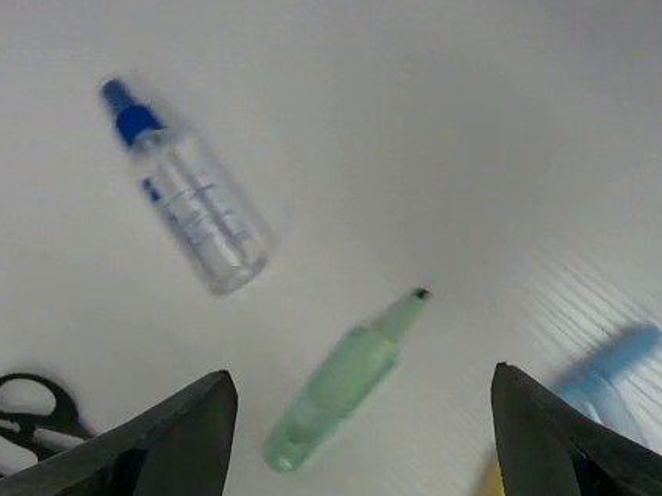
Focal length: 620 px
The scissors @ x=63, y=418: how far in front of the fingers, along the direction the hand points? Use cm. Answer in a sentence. Looking down the gripper's axis, the fingertips are behind the scissors @ x=63, y=418 by 8 cm.
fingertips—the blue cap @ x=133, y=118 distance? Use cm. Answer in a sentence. From the fingertips, the distance to the blue cap @ x=133, y=118 comes to 24 cm.
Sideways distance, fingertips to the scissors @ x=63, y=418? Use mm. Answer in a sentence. The left-right offset of the scissors @ x=63, y=418 with respect to the end effector is 165 mm left.
